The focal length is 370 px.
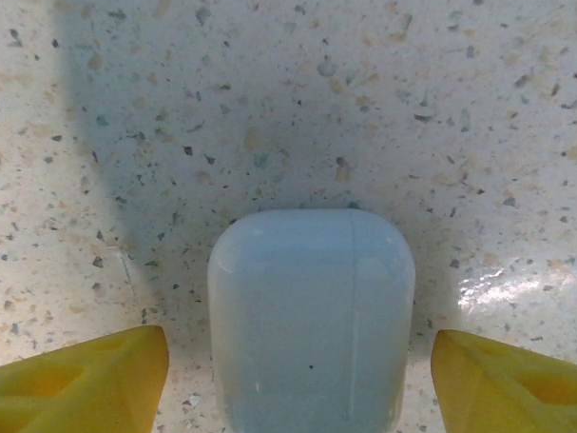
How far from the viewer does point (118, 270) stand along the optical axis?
0.305ft

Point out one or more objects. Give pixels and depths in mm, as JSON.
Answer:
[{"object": "speckled table", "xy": [294, 80], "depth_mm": 81}, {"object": "white case", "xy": [311, 318], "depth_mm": 74}]

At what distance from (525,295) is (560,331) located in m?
0.016

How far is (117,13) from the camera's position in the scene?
0.077 m

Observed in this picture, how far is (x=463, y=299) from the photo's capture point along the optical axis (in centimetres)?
9.6

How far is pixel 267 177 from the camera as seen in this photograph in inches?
3.42

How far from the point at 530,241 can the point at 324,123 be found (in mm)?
60

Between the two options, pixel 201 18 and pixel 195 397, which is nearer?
pixel 201 18

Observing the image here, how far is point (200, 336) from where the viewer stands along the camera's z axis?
0.323 ft

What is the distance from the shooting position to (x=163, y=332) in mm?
95

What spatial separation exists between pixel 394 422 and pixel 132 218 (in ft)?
0.257

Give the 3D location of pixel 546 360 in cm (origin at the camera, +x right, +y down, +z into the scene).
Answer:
(4.9, 2.8, 7.0)

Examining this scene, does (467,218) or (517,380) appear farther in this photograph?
(467,218)

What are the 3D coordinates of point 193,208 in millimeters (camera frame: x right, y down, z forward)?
(-23, -2, 89)

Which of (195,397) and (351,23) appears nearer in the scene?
(351,23)

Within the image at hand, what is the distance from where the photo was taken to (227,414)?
0.275 feet

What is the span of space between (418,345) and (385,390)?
0.023 metres

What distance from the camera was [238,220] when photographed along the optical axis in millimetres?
90
